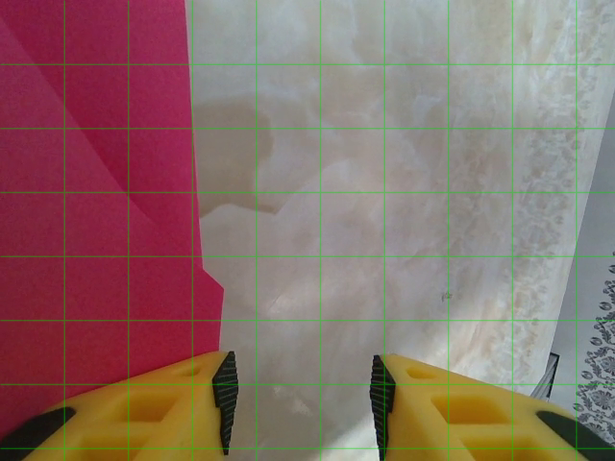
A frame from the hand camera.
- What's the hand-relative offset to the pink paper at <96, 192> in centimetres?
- Left by 3.6 cm; up by 5.0 cm; back by 0.8 cm
